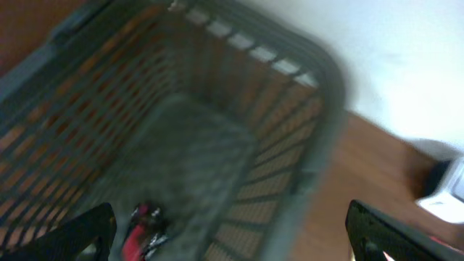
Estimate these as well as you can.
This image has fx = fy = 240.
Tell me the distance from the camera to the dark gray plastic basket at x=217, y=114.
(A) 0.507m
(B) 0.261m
(A)
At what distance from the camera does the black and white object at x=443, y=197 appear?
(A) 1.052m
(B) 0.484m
(B)
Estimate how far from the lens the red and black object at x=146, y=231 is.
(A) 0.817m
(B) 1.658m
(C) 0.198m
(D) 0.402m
(D)
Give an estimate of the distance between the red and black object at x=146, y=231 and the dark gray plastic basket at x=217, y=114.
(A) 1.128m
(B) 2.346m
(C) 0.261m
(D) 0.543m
(C)
